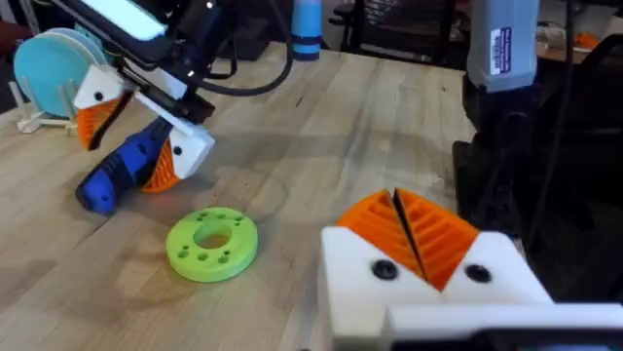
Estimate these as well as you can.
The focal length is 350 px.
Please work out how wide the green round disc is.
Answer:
8.8 centimetres.
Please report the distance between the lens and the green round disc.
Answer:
37.4 centimetres.
